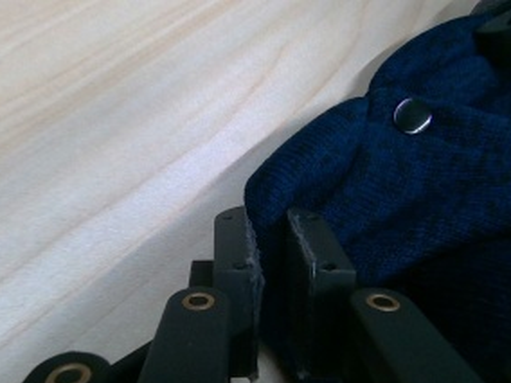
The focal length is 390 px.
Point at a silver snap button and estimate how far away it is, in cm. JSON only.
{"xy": [412, 114], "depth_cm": 11.5}
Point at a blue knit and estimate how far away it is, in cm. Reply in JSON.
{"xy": [481, 207], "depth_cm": 9.4}
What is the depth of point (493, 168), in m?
0.100
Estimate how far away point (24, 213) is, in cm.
11.2
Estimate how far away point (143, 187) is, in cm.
12.2
